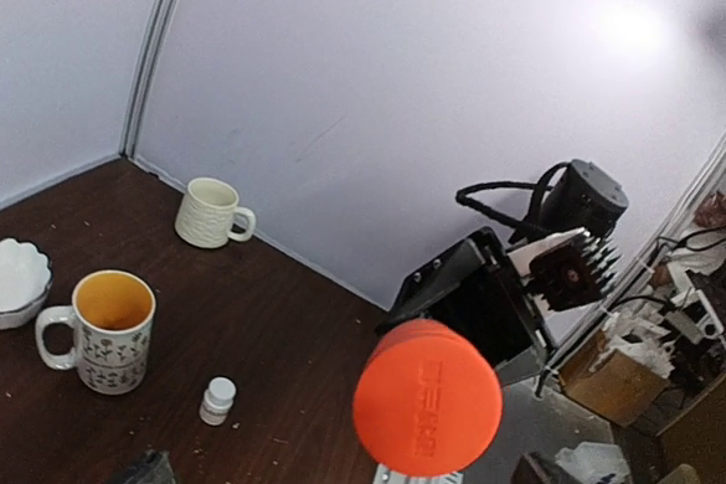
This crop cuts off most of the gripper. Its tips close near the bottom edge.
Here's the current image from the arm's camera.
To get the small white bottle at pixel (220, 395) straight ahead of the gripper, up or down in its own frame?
down

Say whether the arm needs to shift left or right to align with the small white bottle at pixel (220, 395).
left

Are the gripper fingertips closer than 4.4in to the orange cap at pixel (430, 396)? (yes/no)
yes

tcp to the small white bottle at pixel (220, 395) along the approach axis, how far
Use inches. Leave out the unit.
10.4

